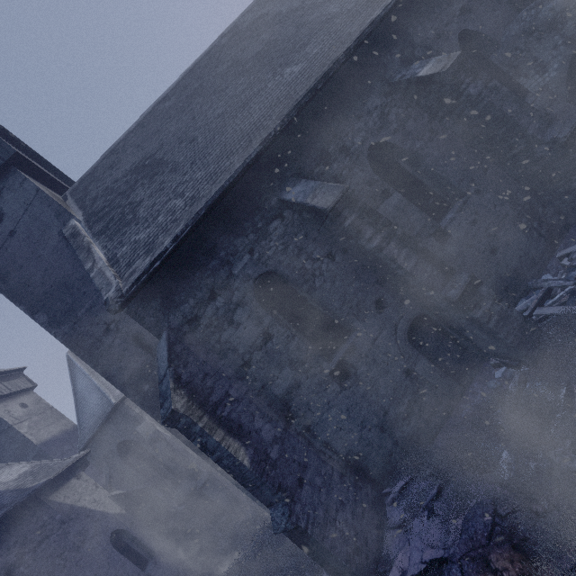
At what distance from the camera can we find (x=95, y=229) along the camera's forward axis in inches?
325

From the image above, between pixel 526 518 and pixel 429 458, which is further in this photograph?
pixel 429 458

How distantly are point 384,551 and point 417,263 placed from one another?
17.8ft

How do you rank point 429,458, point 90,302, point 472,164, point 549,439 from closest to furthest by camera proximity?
point 549,439
point 429,458
point 472,164
point 90,302

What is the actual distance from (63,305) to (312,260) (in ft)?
24.7

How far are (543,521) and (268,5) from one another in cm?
1625

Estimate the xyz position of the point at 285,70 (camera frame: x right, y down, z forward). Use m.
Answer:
(-0.06, -6.12, 8.11)

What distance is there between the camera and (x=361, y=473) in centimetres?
627

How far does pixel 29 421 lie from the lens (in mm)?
16812

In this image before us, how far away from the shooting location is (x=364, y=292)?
6.75 meters

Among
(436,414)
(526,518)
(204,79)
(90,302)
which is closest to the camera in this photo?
(526,518)

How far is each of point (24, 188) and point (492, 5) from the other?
1463 cm

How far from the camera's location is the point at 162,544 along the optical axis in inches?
487

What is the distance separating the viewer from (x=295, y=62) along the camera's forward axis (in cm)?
809

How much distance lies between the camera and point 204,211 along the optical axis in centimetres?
603

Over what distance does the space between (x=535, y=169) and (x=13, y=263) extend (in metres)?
14.3

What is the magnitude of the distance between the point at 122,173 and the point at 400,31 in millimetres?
9083

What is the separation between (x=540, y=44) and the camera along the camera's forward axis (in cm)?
723

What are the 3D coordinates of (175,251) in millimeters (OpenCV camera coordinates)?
(-2494, -805, 6359)

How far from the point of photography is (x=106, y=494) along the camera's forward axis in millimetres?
12602

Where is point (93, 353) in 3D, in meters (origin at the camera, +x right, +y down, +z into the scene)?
(-5.69, 1.90, 8.41)

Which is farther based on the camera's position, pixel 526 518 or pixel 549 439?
pixel 549 439
